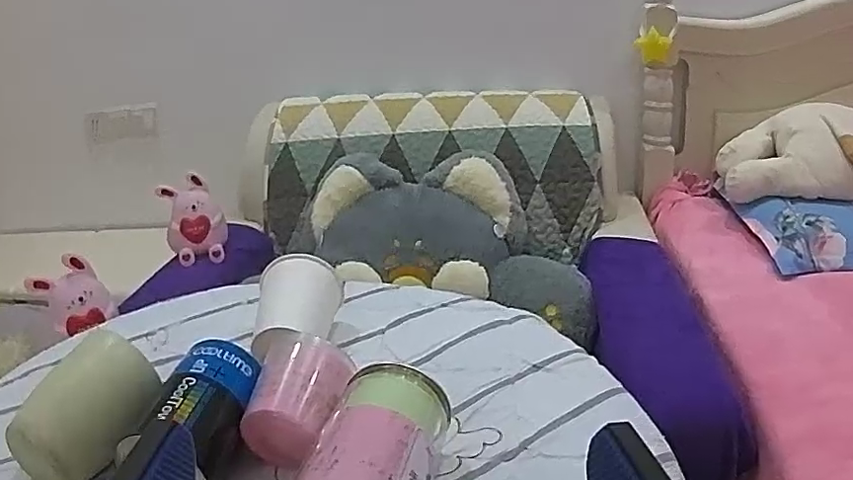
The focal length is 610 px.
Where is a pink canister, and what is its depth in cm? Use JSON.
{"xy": [308, 372], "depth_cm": 36.7}
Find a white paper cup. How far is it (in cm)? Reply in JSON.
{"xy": [302, 292], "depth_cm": 46.7}
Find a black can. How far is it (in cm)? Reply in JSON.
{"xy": [209, 390], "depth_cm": 35.1}
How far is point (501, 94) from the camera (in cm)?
117.2
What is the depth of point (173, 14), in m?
1.262
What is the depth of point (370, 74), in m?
1.247
